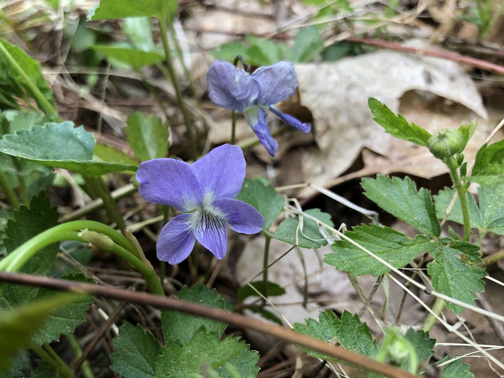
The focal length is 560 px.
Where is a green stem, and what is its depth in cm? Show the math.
Position in the image: (178, 88)
Edges: (159, 18), (197, 159)
Size in the image = sqrt((197 - 159)**2 + (159 - 18)**2) = 146 px
Actual size ~ 3.5 cm
Distance = focal length * actual size / size in the image = 560 * 3.5 / 146 = 13.4 cm
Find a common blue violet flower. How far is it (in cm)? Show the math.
Position in the image: (199, 200)
Edges: (139, 189), (262, 217)
Size in the image = sqrt((262 - 139)**2 + (217 - 189)**2) = 126 px
Actual size ~ 2.0 cm
Distance = focal length * actual size / size in the image = 560 * 2.0 / 126 = 8.9 cm
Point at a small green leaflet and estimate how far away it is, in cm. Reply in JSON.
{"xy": [58, 149], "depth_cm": 9.3}
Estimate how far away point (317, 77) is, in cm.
14.8
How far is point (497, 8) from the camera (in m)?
0.17
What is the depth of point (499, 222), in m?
0.10
